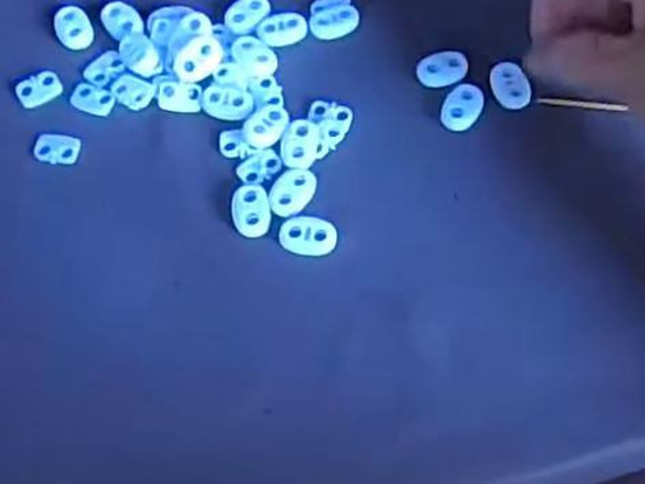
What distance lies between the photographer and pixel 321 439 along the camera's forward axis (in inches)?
11.95

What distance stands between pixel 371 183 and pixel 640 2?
0.401ft

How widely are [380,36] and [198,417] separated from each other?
18.1 centimetres

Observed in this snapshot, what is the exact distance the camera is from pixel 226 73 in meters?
0.354

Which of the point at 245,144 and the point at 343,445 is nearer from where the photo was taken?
the point at 343,445

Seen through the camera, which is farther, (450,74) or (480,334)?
(450,74)

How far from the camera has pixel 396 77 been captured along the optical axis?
0.353 metres

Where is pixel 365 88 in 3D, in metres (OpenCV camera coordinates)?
(0.019, -0.067, 0.352)

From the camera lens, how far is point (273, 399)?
305 millimetres

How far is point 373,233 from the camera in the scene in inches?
12.76

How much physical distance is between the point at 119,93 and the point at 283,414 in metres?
0.158

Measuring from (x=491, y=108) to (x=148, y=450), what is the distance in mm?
197

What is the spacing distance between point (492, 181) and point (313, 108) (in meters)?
0.082

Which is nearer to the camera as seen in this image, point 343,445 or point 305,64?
point 343,445

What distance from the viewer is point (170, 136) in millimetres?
348

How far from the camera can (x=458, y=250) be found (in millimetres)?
323

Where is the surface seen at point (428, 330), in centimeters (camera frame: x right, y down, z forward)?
(4.1, 3.4, 31.4)

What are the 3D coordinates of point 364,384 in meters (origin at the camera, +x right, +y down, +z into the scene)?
(0.016, 0.054, 0.308)

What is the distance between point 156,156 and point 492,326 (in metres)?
0.156

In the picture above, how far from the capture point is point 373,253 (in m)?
0.321

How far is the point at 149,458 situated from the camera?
0.317 meters
